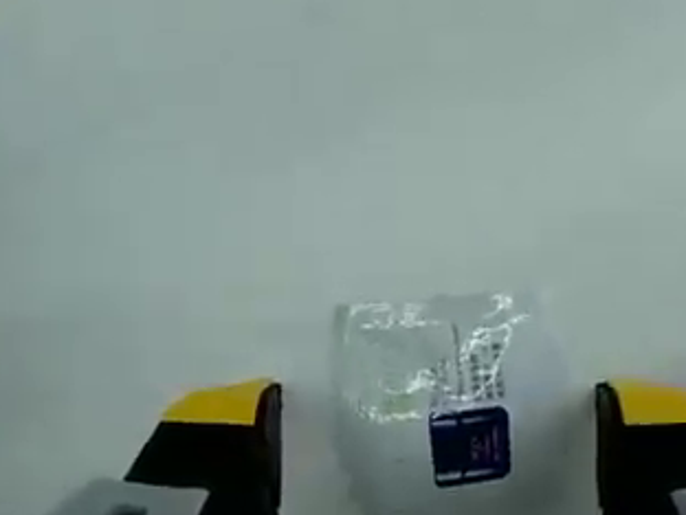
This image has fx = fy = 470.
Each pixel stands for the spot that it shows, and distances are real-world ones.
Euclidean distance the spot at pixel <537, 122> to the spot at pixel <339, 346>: 9.4 centimetres
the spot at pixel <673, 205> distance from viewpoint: 12.1 centimetres
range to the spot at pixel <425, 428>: 12.6 centimetres
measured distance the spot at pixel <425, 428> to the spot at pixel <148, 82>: 16.2 centimetres
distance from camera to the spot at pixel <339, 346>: 13.5 centimetres
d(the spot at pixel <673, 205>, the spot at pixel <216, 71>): 17.0 centimetres
